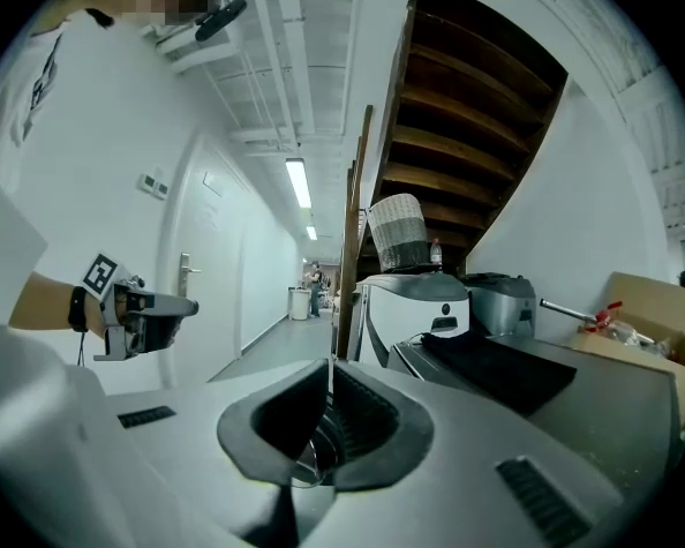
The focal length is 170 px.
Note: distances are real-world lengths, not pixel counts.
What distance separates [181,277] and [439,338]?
1502mm

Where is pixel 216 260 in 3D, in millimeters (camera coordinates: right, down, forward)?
(-1160, -127, 1377)

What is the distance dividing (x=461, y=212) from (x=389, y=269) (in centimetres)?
110.3

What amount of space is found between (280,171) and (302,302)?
2.906 meters

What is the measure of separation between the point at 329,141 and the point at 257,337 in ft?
9.075

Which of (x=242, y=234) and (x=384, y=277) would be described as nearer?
(x=384, y=277)

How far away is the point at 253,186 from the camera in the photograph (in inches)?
76.11

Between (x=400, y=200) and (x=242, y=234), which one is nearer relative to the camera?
(x=400, y=200)

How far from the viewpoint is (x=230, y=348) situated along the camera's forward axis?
160.2 centimetres

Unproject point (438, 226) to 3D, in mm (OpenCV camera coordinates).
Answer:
(968, -470, 1603)

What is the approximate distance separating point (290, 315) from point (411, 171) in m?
3.930

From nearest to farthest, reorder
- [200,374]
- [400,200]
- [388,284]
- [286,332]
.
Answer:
[388,284] → [400,200] → [200,374] → [286,332]

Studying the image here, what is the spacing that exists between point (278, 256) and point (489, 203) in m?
3.289

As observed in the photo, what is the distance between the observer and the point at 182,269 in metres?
0.952

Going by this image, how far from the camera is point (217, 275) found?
4.603 ft

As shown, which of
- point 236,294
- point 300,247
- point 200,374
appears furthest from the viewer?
point 300,247

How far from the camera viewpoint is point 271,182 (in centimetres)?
248.7

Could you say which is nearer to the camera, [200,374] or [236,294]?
[200,374]

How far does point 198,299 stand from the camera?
45.34 inches

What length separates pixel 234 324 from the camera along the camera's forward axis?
67.65 inches

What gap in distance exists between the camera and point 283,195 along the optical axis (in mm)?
2926

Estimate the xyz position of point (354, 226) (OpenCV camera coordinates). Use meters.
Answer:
(0.132, -0.505, 1.824)

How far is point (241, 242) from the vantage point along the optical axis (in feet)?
5.981
